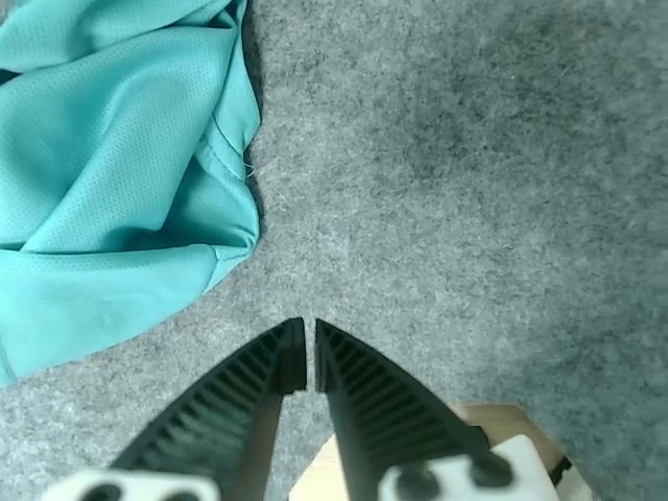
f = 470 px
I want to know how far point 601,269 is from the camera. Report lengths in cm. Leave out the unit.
21.9

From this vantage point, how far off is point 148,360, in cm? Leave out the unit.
24.0

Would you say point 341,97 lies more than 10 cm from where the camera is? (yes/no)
Yes.

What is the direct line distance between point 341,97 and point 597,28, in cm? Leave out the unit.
10.4

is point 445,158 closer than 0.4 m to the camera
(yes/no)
Yes.

